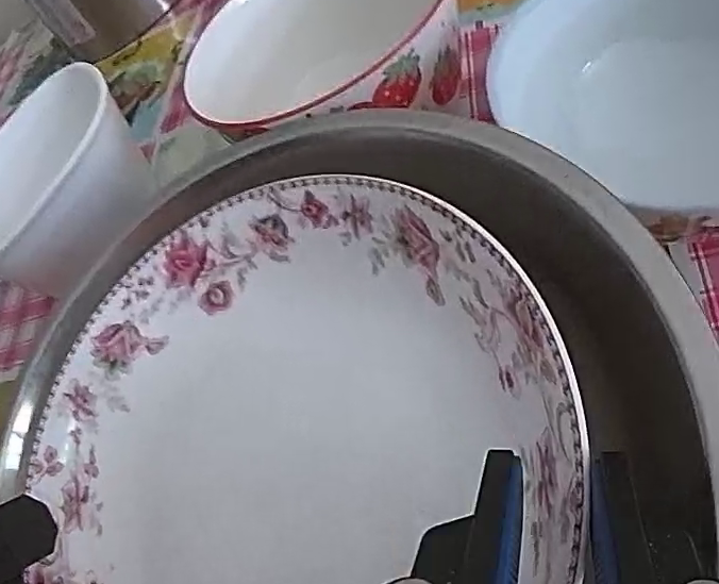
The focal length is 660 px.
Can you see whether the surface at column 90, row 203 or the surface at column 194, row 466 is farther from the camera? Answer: surface at column 90, row 203
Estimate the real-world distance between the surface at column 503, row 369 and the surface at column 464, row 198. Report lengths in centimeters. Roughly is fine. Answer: 5
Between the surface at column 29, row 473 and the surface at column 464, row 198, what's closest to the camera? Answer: surface at column 464, row 198
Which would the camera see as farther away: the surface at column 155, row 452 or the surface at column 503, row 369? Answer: surface at column 155, row 452
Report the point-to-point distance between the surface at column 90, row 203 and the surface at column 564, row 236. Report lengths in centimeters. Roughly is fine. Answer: 22
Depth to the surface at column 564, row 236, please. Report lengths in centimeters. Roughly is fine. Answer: 15
